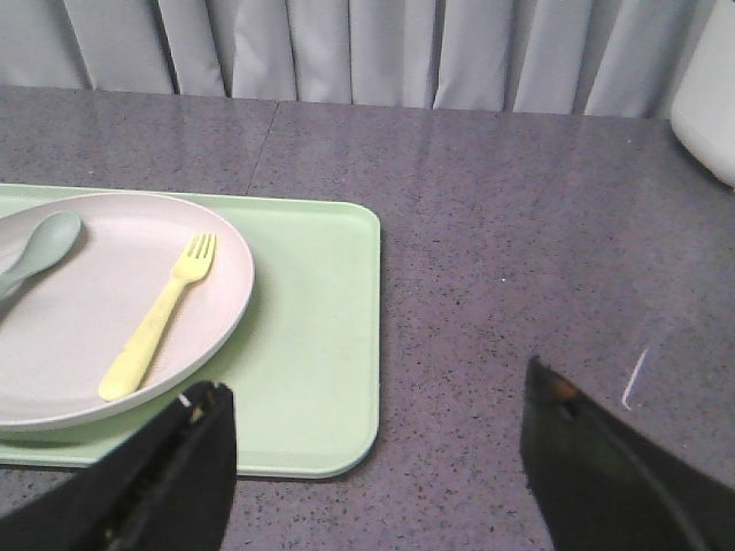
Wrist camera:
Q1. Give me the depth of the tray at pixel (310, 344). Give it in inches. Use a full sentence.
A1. Looking through the camera, the tray at pixel (310, 344) is about 15.1 in away.

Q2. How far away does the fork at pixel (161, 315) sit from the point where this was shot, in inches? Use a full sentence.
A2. The z-distance from the camera to the fork at pixel (161, 315) is 15.4 in.

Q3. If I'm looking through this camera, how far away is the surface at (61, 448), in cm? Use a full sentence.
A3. From the lens, the surface at (61, 448) is about 31.6 cm away.

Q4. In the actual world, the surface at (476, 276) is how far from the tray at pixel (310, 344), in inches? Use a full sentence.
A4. The vector from the surface at (476, 276) to the tray at pixel (310, 344) has a length of 5.9 in.

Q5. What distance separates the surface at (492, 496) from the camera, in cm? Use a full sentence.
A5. Relative to the camera, the surface at (492, 496) sits at a depth of 30.6 cm.

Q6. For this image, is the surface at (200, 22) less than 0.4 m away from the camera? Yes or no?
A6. no

